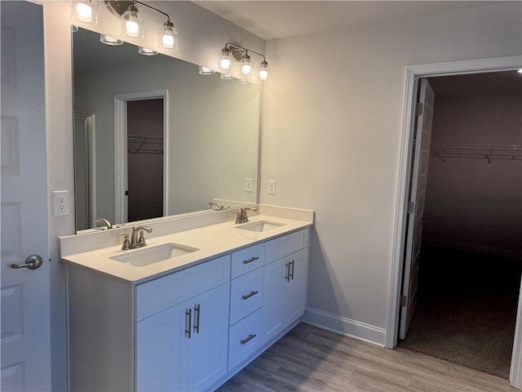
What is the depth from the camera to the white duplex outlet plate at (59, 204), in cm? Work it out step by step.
Edges: (60, 190), (61, 216)
Real span across the view ~ 12.7 cm
Apparent span = sqrt((61 - 60)**2 + (216 - 190)**2) = 26 px
Focal length ~ 360 px
Depth = focal length * real span / apparent span = 360 * 12.7 / 26 = 175.8 cm
